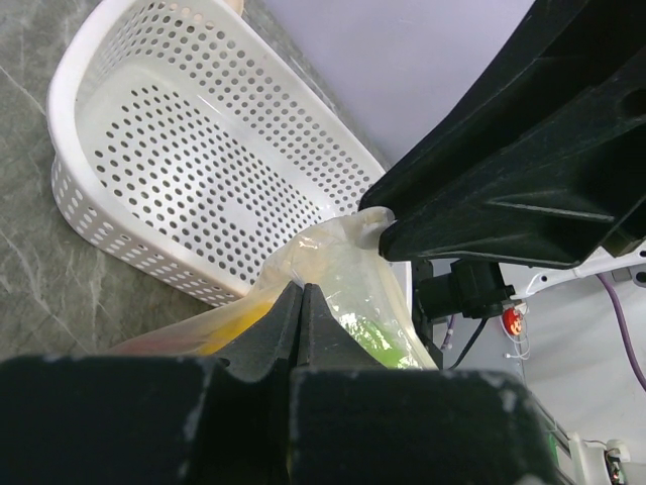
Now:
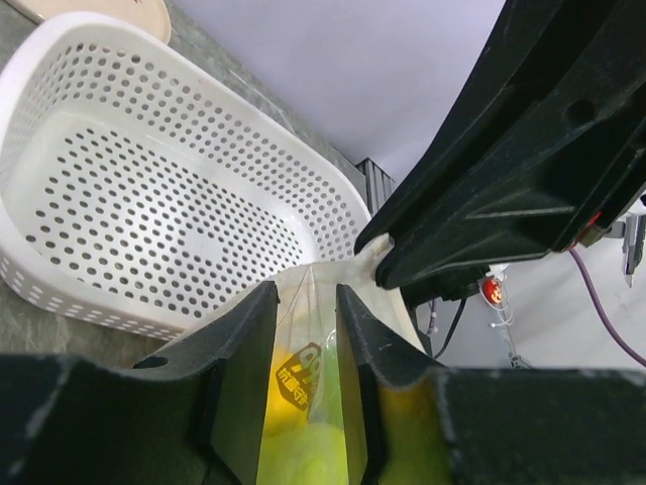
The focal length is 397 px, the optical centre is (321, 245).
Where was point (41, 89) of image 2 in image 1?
[121, 37]
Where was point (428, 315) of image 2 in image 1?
[445, 331]
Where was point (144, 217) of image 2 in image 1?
[191, 177]
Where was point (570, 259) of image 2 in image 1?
[599, 305]
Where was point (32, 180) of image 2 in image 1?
[97, 122]
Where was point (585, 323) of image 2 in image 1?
[604, 375]
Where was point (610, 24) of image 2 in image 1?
out of view
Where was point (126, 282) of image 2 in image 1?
[164, 234]
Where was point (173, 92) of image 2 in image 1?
[237, 62]
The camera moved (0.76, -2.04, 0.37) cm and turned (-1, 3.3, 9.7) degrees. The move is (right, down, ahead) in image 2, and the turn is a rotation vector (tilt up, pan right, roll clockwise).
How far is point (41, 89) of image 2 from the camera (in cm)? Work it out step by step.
Match in image 1: (121, 37)
Lens distortion: small
Without the rotation = (121, 37) rotated by (1, -3.3, -9.7) degrees = (55, 61)
Parallax in y = 61 - 89 = -28 px
Pixels from centre = 61 - 245 = -184 px
Depth = (focal length · move down - pixels from centre · move ahead) / parallax = (397 · (-2.04) - (-184) · 0.37) / (-28) = (-809.88 - (-68.08)) / (-28) = -741.8 / (-28) = 26.5 cm
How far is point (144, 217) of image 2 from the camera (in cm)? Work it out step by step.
Match in image 1: (191, 177)
Lens distortion: small
Without the rotation = (191, 177) rotated by (1, -3.3, -9.7) degrees = (154, 194)
Parallax in y = 194 - 217 = -23 px
Pixels from centre = 194 - 245 = -51 px
Depth = (focal length · move down - pixels from centre · move ahead) / parallax = (397 · (-2.04) - (-51) · 0.37) / (-23) = (-809.88 - (-18.87)) / (-23) = -791.01 / (-23) = 34.4 cm
